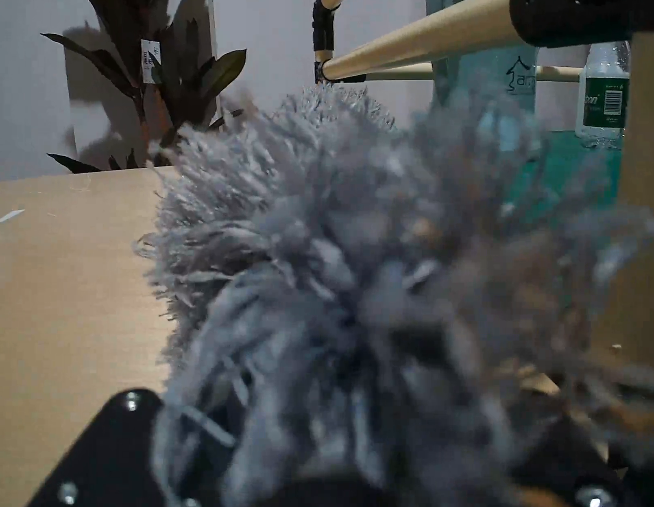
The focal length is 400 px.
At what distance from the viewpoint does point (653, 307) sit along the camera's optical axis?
0.10 m

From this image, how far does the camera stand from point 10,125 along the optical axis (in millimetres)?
1339

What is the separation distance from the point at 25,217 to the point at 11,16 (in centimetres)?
145.4

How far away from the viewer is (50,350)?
165mm

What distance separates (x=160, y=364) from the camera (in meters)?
0.16

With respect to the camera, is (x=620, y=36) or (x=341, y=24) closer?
(x=620, y=36)

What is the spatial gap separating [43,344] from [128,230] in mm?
162

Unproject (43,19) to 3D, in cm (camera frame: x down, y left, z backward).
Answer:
(-83.1, 104.6, -122.7)

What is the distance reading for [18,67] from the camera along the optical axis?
1.27 metres

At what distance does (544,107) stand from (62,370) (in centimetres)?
213.7

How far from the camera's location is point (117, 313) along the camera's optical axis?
0.19 metres

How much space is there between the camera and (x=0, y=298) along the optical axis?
20.8 centimetres

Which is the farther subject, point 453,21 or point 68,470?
point 453,21

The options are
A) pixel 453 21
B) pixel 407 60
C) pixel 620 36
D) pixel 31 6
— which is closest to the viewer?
pixel 620 36

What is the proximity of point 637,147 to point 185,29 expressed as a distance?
1426 mm

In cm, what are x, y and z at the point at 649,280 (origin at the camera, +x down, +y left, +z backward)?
(0.9, -9.1, -10.1)

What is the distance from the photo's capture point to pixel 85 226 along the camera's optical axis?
1.096 ft

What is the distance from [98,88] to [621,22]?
1.49m

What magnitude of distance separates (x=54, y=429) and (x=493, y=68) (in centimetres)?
44.0

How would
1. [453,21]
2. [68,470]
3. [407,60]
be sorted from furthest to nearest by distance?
[407,60]
[453,21]
[68,470]

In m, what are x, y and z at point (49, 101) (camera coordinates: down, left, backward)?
(-0.549, 1.043, -1.336)

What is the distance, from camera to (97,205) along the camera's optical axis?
40.1 cm

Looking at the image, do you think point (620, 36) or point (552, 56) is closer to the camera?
point (620, 36)
